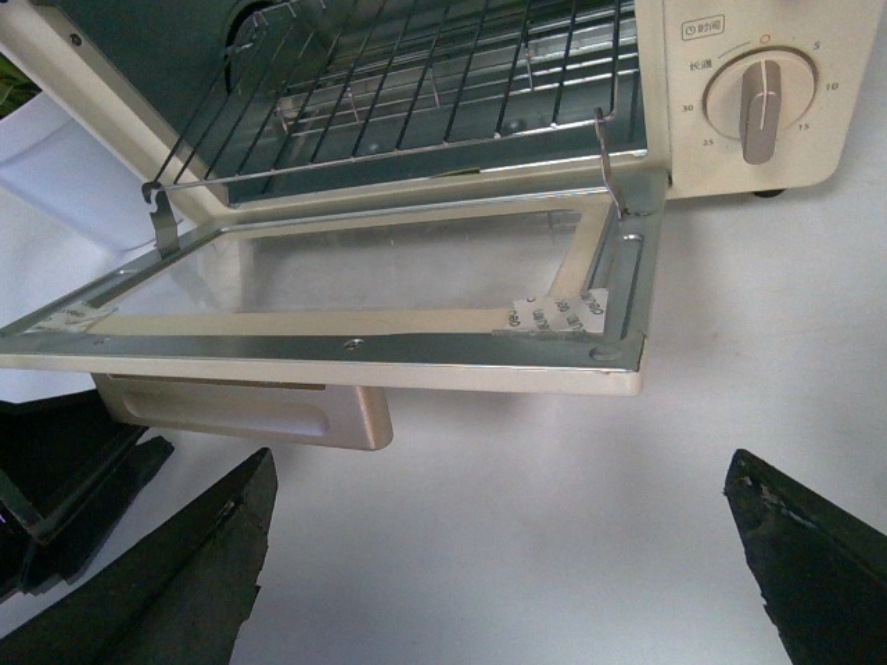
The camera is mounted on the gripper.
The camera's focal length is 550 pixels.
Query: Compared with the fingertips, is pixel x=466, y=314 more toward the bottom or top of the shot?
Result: top
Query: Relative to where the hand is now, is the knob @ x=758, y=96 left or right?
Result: right
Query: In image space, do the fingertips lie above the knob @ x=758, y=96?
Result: no
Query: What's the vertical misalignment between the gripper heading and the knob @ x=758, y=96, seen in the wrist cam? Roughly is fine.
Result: up 0.05 m
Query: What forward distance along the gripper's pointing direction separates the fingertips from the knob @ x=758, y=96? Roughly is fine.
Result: ~0.13 m
